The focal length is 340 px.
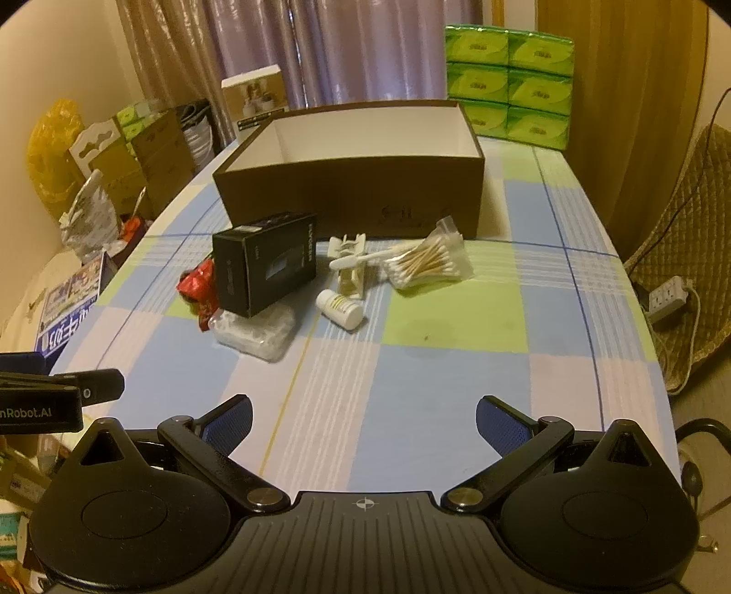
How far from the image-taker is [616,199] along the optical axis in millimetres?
738

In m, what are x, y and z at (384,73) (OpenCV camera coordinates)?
(0.090, -1.124, 1.294)

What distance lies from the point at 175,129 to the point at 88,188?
0.512 meters

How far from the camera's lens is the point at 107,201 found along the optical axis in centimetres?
97.2

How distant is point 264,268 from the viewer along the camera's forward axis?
1.037 feet

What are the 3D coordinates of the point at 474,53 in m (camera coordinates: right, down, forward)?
(0.218, -0.524, 0.506)

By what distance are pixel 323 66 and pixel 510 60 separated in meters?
1.159

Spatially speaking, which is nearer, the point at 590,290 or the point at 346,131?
the point at 590,290

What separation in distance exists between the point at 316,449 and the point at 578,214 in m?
0.493

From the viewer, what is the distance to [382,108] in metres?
0.515

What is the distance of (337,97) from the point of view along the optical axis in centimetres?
140.1

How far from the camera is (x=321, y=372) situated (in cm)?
32.7

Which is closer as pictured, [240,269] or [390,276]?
[240,269]

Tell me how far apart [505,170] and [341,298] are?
41.3 centimetres

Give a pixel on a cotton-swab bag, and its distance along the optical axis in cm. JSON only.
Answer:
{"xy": [427, 265], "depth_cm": 37.2}

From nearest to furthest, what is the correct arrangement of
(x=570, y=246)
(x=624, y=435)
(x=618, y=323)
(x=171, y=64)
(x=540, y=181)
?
(x=624, y=435), (x=618, y=323), (x=570, y=246), (x=540, y=181), (x=171, y=64)

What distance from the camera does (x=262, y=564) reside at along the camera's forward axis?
39mm

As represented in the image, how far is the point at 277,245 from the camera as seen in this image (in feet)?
1.071
